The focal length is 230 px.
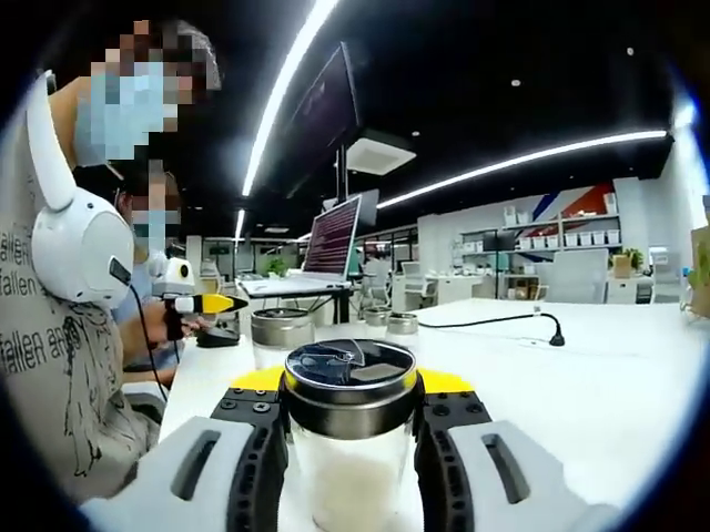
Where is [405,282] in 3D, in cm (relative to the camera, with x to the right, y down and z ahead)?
(90.7, 30.0, 396.1)

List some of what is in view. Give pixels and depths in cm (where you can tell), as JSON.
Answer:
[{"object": "clear seasoning bottle", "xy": [351, 443]}, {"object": "white headset", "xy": [72, 238]}, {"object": "shakers", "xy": [393, 325], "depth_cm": 32.4}]

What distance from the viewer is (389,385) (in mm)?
74

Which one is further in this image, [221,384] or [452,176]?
[452,176]

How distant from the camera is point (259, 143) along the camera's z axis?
2566mm

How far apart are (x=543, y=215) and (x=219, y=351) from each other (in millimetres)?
5827

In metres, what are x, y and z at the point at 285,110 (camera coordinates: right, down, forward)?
(-0.780, -1.791, 2.186)

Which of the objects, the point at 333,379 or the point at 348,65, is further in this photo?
the point at 348,65

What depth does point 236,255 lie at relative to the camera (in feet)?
15.640

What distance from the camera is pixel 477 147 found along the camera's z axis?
2.858 meters

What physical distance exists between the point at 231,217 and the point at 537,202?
7185 millimetres

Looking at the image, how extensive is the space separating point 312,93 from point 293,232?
4571mm

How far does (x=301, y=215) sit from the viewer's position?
515.3 cm

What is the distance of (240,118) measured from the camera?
220.2 centimetres

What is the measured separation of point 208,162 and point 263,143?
4.394 ft

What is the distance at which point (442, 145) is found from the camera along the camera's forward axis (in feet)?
9.642

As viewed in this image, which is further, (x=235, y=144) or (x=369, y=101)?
(x=235, y=144)

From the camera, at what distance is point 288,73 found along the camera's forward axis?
4.697 ft
